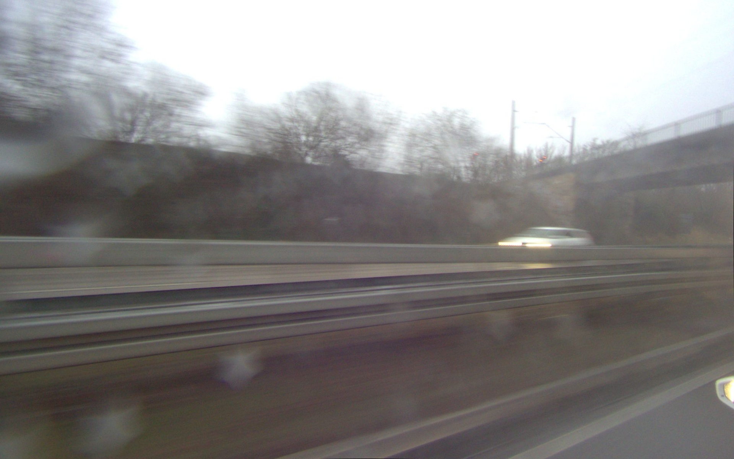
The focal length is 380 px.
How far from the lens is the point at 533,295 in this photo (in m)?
4.79

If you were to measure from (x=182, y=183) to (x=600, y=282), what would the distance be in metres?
21.7

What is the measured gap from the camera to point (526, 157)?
32422 millimetres

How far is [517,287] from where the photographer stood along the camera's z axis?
4.63 metres

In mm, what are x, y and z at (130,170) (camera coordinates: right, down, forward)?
(-11374, -2842, 17866)

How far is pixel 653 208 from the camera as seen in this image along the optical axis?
4238 cm

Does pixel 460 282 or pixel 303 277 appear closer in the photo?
pixel 303 277

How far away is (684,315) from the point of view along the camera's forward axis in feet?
21.3

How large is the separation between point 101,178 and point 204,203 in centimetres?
490

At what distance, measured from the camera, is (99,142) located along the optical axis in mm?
19767

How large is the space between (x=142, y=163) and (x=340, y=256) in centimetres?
1765

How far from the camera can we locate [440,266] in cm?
451

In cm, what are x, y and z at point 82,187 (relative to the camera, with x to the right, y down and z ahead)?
(-1222, -182, 1599)

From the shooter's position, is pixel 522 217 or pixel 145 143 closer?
pixel 145 143

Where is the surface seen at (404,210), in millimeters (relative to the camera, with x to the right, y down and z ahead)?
(2605, -1579, 28247)

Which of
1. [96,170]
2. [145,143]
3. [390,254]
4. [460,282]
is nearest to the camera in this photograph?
[390,254]

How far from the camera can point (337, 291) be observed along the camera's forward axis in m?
3.84

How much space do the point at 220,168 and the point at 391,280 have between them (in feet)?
67.7

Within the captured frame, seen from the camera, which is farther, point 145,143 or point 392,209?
point 392,209

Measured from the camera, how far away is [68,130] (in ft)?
58.8

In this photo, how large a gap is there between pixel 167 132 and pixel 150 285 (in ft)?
65.1

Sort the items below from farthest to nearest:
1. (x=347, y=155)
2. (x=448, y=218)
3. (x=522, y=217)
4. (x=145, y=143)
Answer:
(x=522, y=217), (x=448, y=218), (x=347, y=155), (x=145, y=143)

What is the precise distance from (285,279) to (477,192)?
1177 inches
